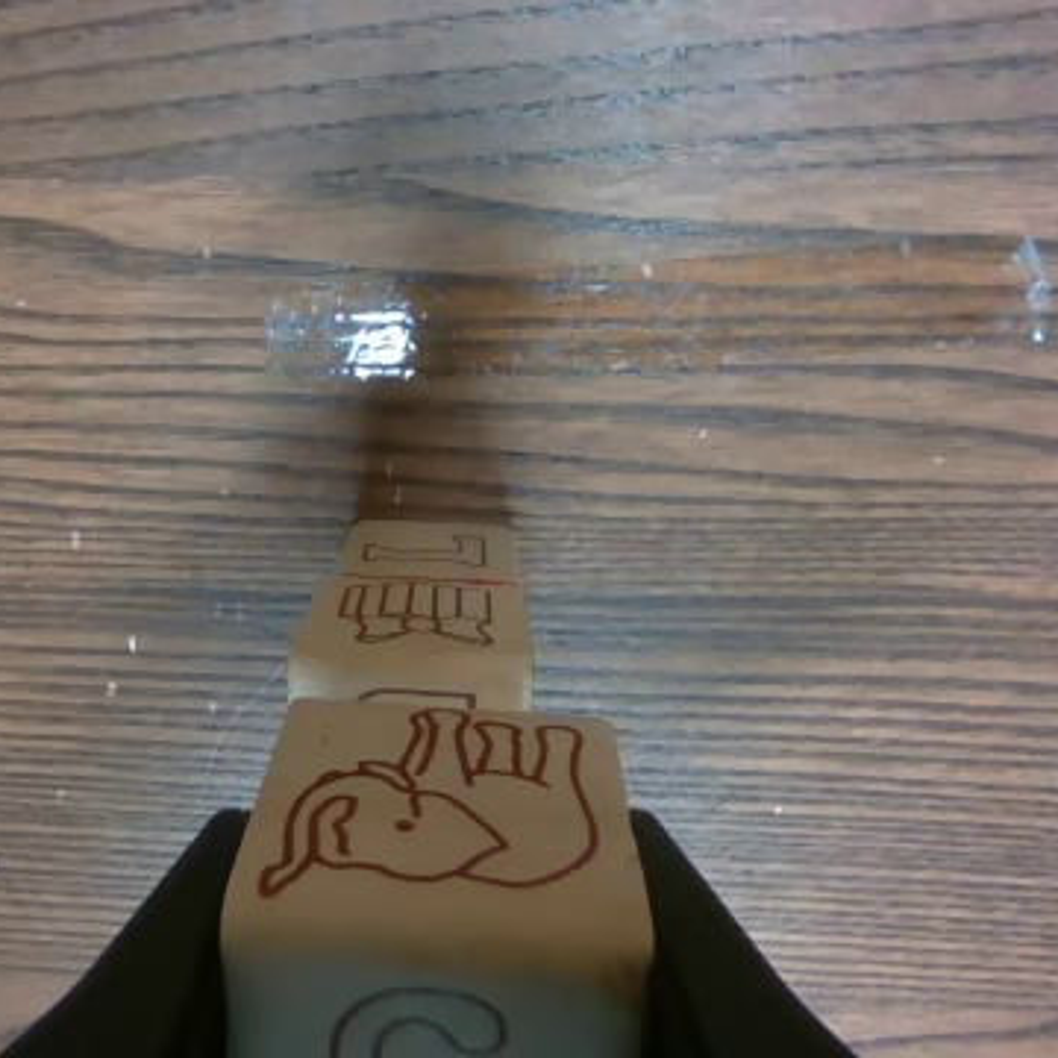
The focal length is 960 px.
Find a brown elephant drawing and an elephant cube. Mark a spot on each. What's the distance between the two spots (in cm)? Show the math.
Brown elephant drawing: pixel (468, 809), depth: about 8.2 cm
Elephant cube: pixel (436, 906), depth: about 7.2 cm
Gap across the image: about 0.6 cm
Depth gap = 8.2 - 7.2 = 1.0 cm
Total distance = sqrt(gap across the image^2 + depth gap^2) = sqrt(0.6^2 + 1.0^2) = 1.2 cm
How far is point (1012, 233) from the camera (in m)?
0.154
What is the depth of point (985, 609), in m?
0.172
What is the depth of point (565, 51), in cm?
15.1
